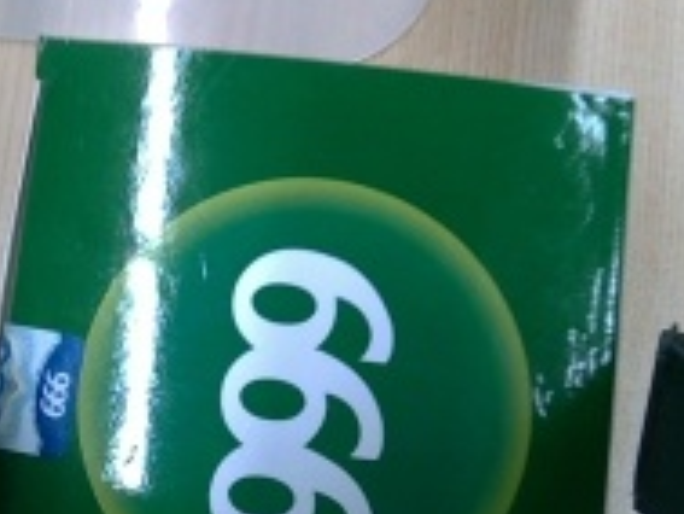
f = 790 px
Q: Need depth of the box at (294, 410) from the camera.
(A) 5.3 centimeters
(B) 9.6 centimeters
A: (B)
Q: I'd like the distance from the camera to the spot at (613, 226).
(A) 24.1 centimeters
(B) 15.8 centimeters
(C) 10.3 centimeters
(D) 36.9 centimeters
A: (C)
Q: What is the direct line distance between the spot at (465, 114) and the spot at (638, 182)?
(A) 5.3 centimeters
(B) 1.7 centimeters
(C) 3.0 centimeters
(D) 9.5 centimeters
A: (D)
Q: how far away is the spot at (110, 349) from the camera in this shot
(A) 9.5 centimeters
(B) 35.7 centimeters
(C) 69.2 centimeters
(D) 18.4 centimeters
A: (A)
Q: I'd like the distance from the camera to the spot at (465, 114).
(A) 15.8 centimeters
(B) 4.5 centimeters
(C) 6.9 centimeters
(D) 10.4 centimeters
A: (D)
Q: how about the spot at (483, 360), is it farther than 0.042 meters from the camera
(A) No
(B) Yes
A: (B)
